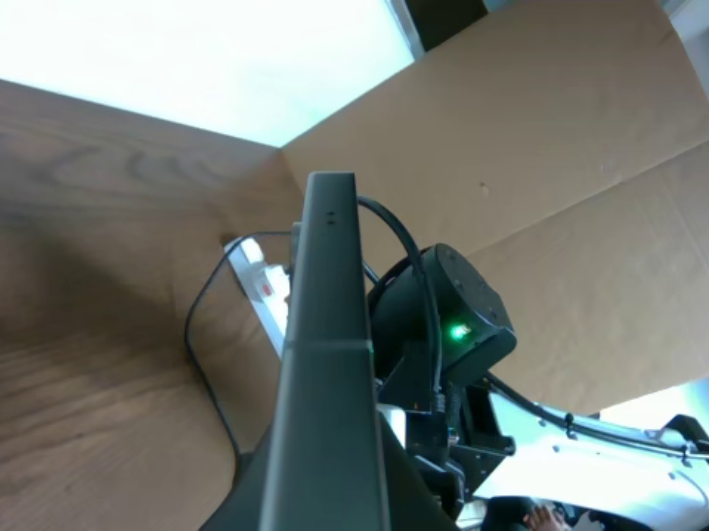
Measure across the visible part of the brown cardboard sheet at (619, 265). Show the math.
Physical size ≈ 39.2 cm
Edge pixels: (588, 199), (676, 384)
Size in pixels = √((676 − 588)² + (384 − 199)²) = 205 px
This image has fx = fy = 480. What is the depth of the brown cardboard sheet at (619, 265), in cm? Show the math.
Depth = focal length × physical size ÷ size in pixels = 480 × 39.2 ÷ 205 = 91.8 cm
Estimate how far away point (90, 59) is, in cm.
51.0
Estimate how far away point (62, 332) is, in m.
0.403
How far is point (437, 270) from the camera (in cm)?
24.6
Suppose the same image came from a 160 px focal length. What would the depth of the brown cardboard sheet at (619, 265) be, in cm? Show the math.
Depth = focal length × physical size ÷ size in pixels = 160 × 39.2 ÷ 205 = 30.6 cm
